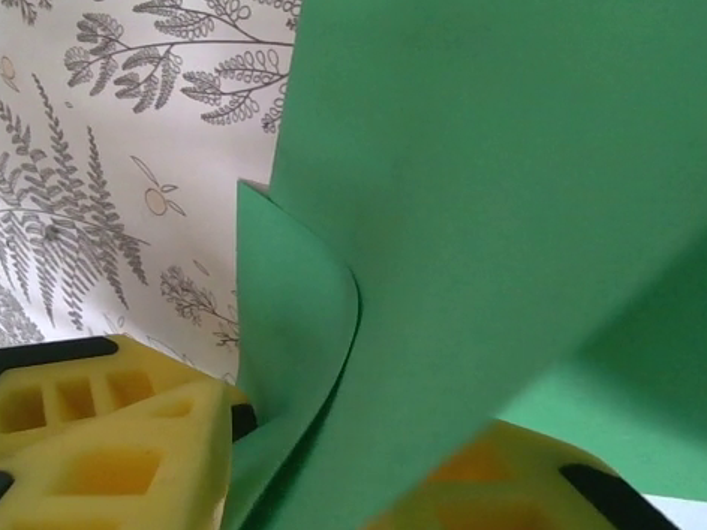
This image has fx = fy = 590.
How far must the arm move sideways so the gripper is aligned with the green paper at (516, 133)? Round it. Best guess: 3cm right.
